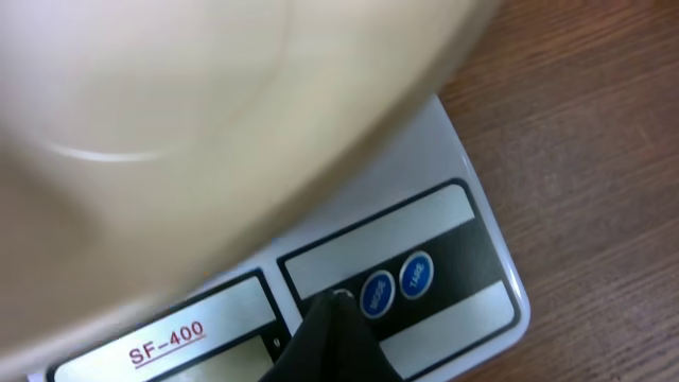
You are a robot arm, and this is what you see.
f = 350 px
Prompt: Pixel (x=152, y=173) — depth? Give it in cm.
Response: 11 cm.

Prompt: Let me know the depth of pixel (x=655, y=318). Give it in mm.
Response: 141 mm.

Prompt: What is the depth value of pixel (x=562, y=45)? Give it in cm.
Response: 16 cm.

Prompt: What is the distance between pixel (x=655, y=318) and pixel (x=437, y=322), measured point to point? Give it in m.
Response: 0.10 m.

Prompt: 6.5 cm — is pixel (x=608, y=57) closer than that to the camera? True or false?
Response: False.

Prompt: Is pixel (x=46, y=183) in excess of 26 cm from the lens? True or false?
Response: False.

